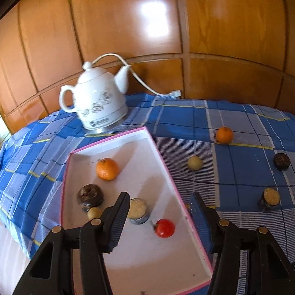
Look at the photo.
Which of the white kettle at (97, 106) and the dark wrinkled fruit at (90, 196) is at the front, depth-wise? dark wrinkled fruit
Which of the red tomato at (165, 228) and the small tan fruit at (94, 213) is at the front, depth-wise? red tomato
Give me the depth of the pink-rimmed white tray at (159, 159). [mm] 233
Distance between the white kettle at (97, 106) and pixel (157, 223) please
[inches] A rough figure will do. 12
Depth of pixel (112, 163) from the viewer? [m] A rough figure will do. 0.24
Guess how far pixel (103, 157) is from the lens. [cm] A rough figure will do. 30
